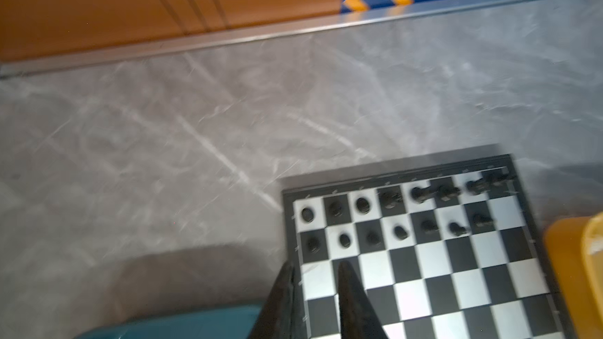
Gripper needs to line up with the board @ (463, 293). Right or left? right
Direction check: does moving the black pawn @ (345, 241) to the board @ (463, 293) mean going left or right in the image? right
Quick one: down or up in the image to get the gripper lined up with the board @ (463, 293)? down
